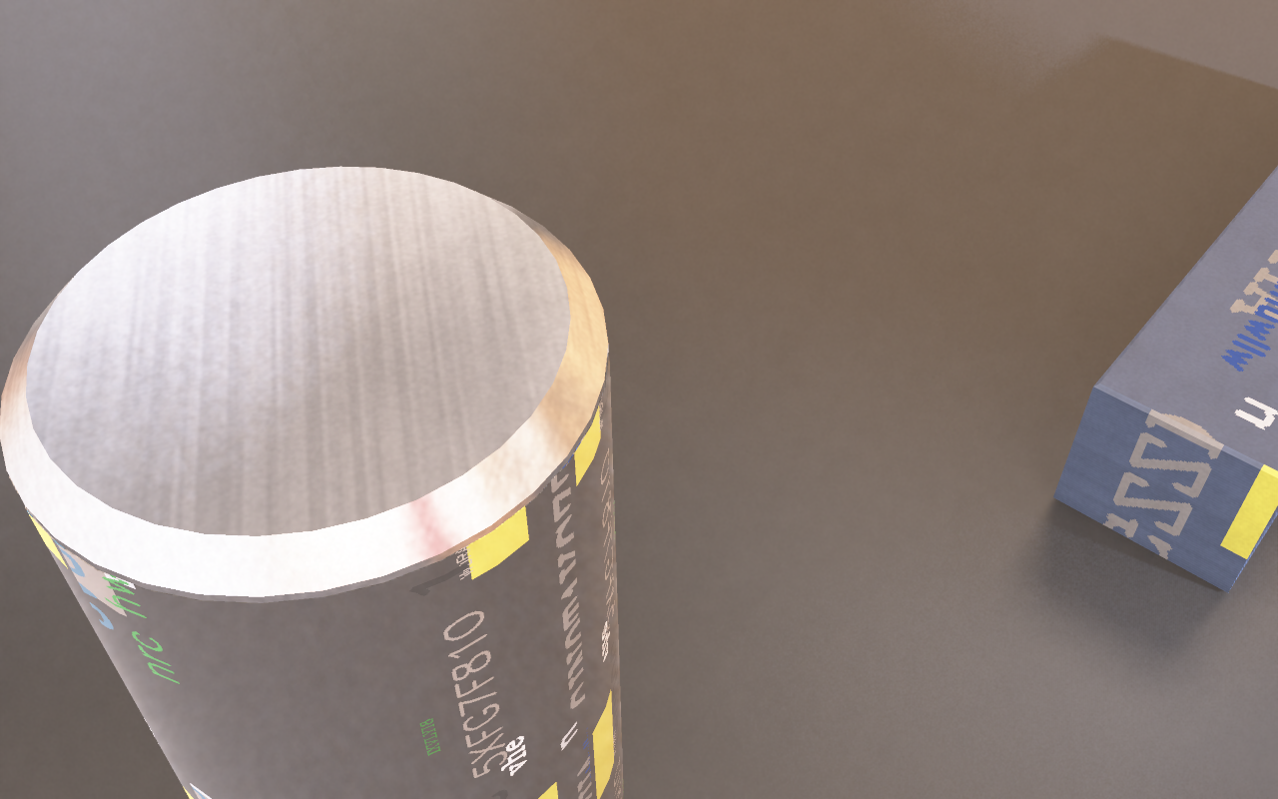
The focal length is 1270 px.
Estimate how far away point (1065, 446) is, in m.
0.288
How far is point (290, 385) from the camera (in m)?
0.132
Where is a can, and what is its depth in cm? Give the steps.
Location: (337, 489)
Edge pixels: (20, 497), (613, 478)
Span in the image = √((613 - 20)² + (497 - 478)²) = 593 px
Actual span ≈ 6.2 cm
Distance from the camera = focal length × actual span / span in the image = 1270 × 6.2 / 593 = 13.3 cm
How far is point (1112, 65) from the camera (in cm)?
39.8
